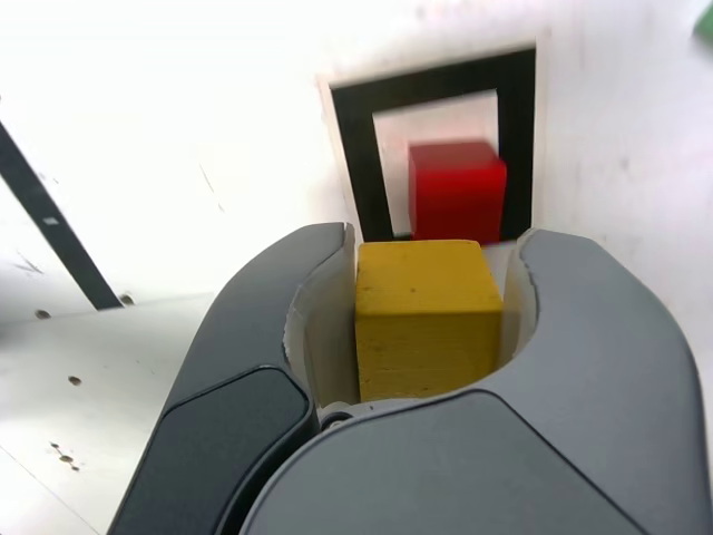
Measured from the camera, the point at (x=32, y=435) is 0.377 metres away.
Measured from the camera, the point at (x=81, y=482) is 0.419 metres away.
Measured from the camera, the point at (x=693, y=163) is 0.229 metres away.
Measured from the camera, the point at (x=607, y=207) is 0.244 metres away.
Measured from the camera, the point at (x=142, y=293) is 0.285 metres away.
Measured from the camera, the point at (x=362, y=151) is 0.228 metres away.
